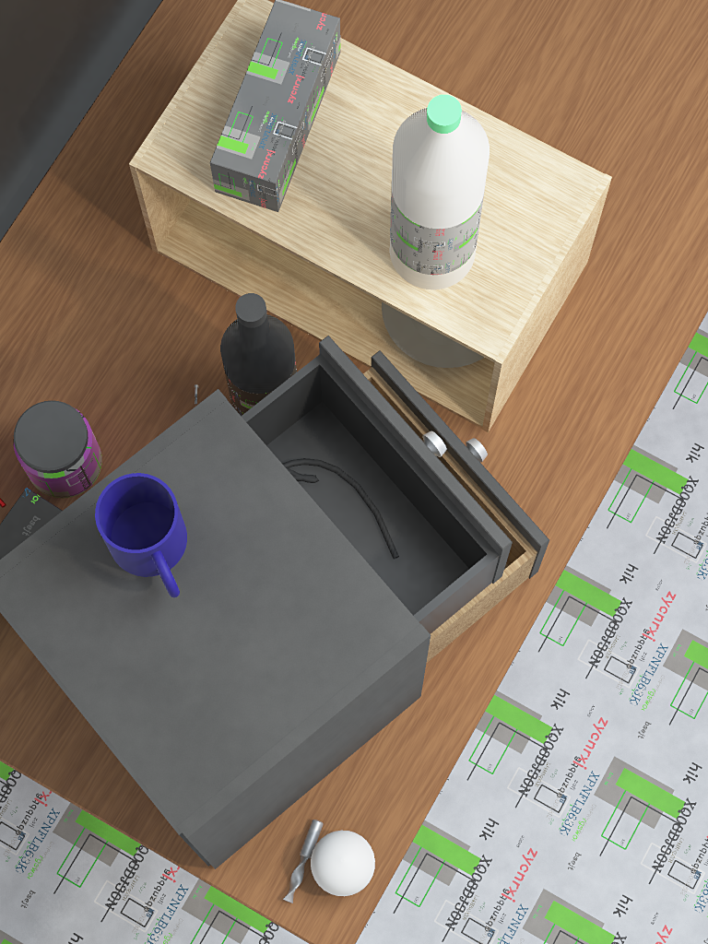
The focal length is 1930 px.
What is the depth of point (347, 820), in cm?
204.2
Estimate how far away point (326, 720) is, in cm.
173.5
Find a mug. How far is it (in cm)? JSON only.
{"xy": [141, 525], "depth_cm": 178.3}
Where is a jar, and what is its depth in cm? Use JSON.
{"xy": [57, 449], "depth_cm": 204.8}
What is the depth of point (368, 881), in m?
1.984
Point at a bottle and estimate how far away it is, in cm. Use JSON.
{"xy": [255, 353], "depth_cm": 194.9}
